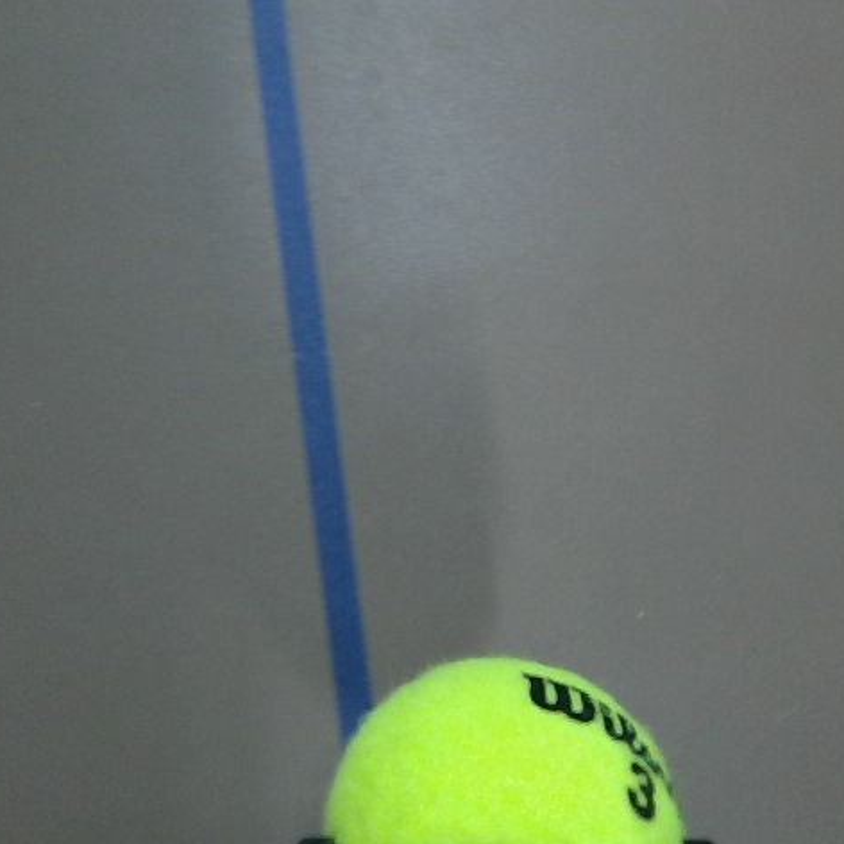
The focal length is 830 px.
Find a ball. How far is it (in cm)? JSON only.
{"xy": [496, 759], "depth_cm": 13.3}
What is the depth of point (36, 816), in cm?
25.9
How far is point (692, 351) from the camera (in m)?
0.289
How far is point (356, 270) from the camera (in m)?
0.283
